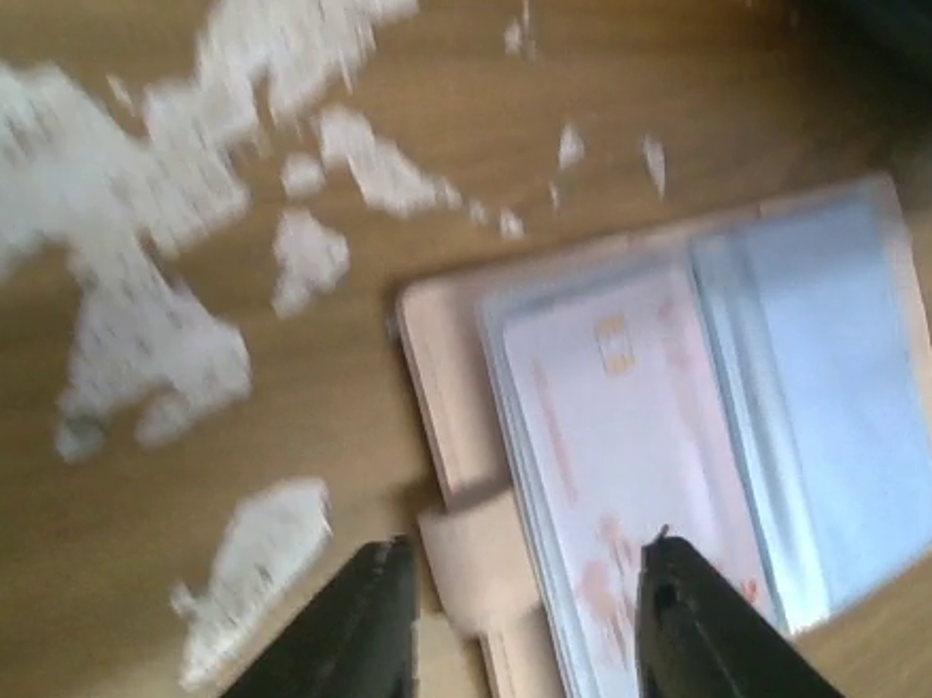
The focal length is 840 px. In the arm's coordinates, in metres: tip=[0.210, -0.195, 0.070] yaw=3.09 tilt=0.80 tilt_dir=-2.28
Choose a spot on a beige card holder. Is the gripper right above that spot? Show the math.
Beige card holder: at (472, 539)
Going straight down, the gripper lands at: (334, 536)
Offset right in the picture ≈ 0.023 m
Offset up in the picture ≈ -0.001 m
Picture right, in the arm's axes = (cos(yaw), sin(yaw)) = (cos(3.09), sin(3.09)) = (-0.999, 0.052)
Picture up, in the arm's axes = (-sin(yaw), cos(yaw)) = (-0.052, -0.999)
Move = offset right · picture right + offset up · picture up = 0.023 · (-0.999, 0.052) + (-0.001) · (-0.052, -0.999) = (-0.023, 0.002) m
Goal = tip + move = (0.210, -0.195) + (-0.023, 0.002) = (0.187, -0.193) m
Distance to move = √((-0.023)² + 0.002²) = 0.023 m
Lined up (within 0.02 m)? 0.023 ≥ 0.02, so no
